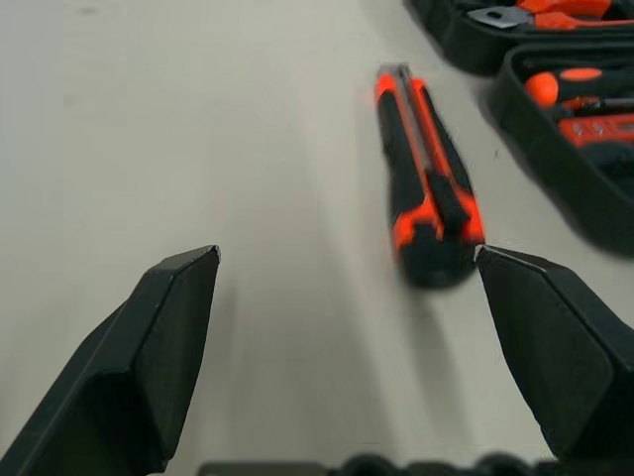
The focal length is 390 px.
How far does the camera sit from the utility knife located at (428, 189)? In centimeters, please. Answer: 15.3
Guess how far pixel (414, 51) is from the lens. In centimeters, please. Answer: 23.5
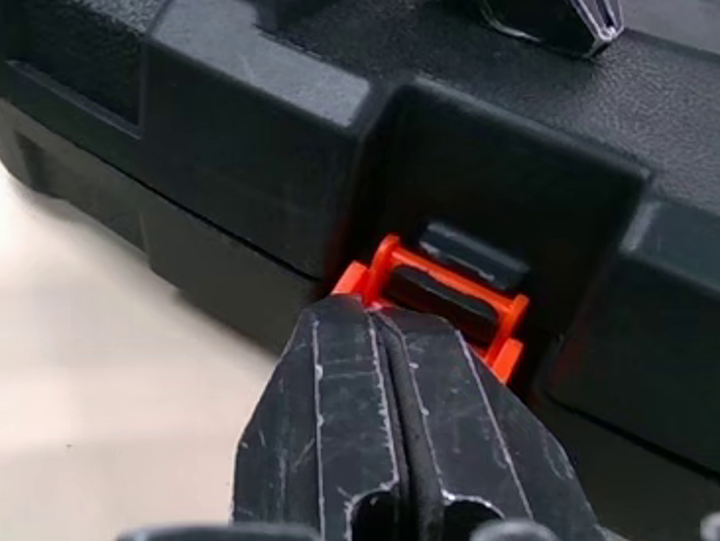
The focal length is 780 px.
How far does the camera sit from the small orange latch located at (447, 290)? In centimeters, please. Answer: 11.5
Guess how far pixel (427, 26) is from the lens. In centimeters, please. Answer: 12.5
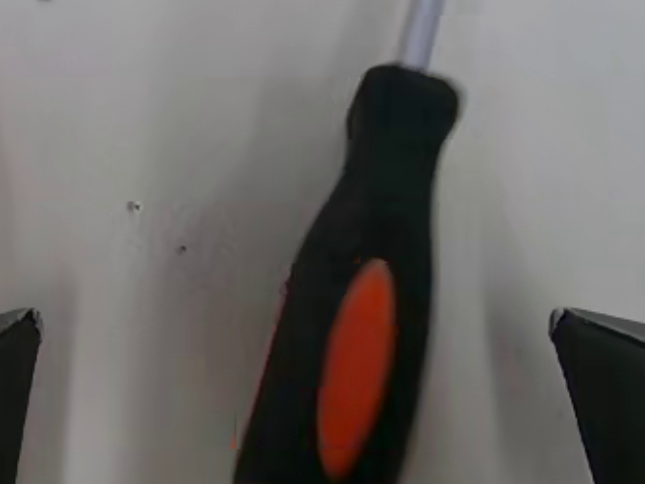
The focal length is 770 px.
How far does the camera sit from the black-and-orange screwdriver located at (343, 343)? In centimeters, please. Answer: 9.7
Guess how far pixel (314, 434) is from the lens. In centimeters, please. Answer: 9.2
